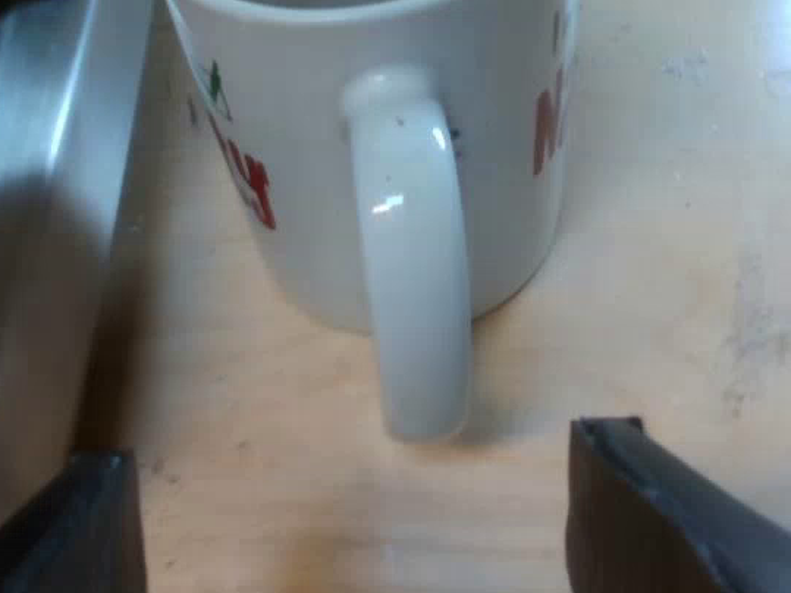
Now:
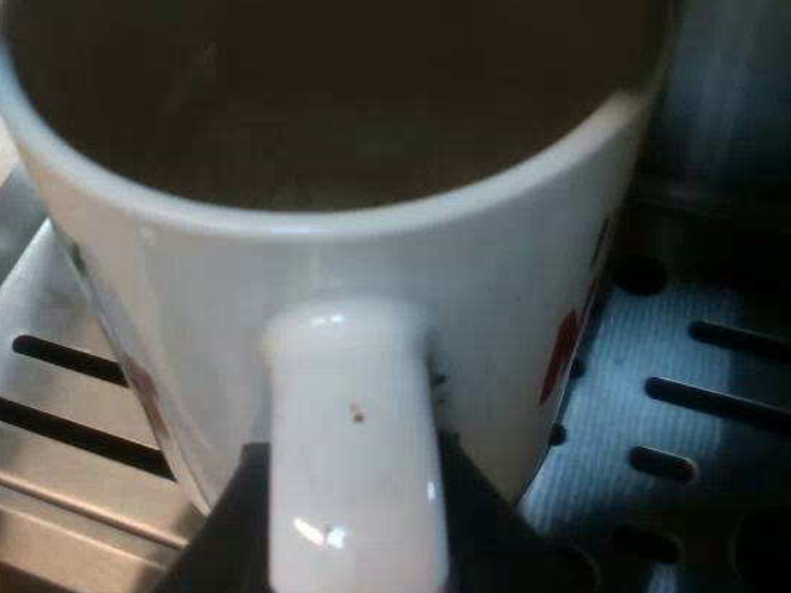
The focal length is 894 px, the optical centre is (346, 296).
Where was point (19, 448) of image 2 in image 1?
out of view
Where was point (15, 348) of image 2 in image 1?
out of view
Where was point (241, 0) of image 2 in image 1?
out of view
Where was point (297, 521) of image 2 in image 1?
moved
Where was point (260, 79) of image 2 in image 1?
out of view
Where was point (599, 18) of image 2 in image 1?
out of view
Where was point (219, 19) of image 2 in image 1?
out of view
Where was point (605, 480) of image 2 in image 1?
out of view
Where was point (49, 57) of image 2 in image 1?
out of view
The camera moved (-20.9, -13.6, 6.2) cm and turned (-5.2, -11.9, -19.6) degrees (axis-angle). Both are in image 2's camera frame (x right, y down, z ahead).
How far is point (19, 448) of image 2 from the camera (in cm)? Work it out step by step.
Same point in image 1: out of view, so can't triangulate
Depth by eye ≈ 19.6 cm
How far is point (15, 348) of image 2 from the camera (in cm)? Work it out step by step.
Same point in image 1: out of view, so can't triangulate
Depth by eye ≈ 21.1 cm
